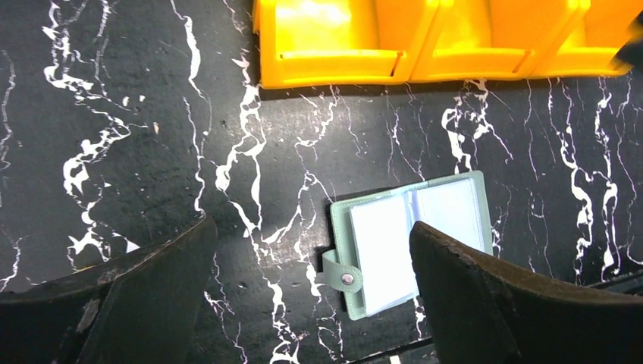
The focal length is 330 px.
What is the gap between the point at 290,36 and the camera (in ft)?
0.893

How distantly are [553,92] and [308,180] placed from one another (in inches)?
11.05

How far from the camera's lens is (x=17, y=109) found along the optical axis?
231 millimetres

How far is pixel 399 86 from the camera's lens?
30.0 cm

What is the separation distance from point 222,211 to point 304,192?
0.069 m

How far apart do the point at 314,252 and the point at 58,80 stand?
23.5cm

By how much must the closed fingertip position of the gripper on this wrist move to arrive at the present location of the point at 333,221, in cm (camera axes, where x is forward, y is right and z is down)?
(12.3, 1.7, 1.3)

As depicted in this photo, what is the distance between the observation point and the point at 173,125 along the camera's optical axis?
0.839 ft

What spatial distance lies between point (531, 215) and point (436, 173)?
12.1 centimetres

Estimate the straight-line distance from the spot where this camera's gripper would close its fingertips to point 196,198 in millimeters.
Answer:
146

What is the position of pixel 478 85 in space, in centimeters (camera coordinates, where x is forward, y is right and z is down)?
(32.0, 16.0, -9.8)

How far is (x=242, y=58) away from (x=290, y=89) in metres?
0.046

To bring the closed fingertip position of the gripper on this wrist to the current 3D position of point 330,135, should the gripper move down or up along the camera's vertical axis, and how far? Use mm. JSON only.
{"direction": "up", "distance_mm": 61}

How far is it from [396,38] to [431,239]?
200 millimetres

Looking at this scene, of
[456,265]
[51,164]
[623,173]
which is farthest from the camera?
[623,173]

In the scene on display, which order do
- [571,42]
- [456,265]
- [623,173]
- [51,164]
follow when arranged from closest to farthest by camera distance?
[456,265] < [51,164] < [571,42] < [623,173]

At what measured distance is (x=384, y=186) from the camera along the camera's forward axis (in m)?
0.299

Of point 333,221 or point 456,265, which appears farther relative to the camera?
point 333,221

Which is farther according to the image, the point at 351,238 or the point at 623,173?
the point at 623,173

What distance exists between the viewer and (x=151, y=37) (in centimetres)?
25.0

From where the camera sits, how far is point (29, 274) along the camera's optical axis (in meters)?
0.236

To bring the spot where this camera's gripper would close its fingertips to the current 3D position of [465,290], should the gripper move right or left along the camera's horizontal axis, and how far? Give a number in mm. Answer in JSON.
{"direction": "right", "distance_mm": 45}

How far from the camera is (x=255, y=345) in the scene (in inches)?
10.88

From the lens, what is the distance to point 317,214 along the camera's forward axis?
28.5 cm

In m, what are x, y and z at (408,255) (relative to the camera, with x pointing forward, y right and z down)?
(0.293, 0.083, 0.063)

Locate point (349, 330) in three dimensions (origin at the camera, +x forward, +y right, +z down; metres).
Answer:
(0.296, 0.030, 0.131)

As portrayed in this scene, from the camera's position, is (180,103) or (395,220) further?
(395,220)
